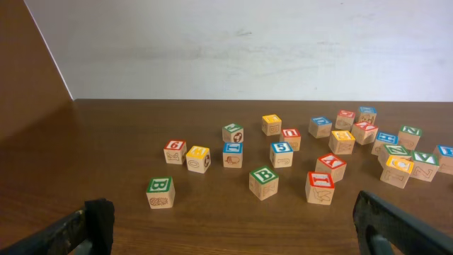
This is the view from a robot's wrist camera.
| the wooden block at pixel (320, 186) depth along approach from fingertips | 0.164 metres |
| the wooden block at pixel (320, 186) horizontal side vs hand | right |
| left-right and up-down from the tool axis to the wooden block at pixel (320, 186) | 0.122 metres right / 0.127 metres down |
